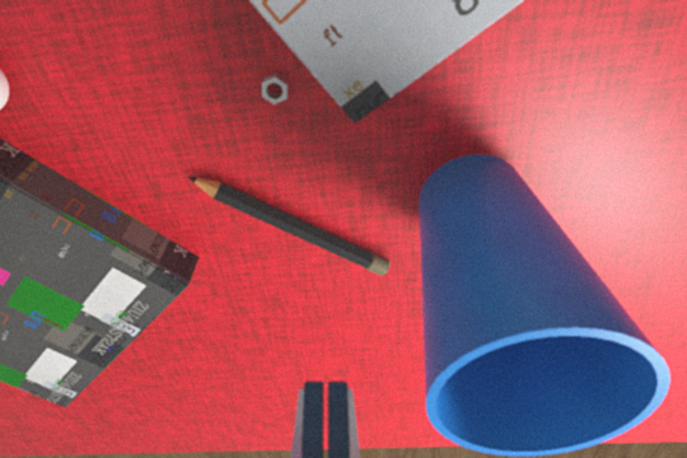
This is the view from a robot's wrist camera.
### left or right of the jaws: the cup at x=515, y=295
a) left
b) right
b) right

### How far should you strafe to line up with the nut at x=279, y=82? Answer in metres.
Left by 0.019 m.

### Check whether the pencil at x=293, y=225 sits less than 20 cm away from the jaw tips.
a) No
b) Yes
b) Yes

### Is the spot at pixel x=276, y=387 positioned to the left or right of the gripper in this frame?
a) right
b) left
b) left

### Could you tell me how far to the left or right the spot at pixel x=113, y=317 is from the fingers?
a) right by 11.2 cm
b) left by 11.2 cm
b) left by 11.2 cm

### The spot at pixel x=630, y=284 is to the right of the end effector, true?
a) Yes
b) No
a) Yes

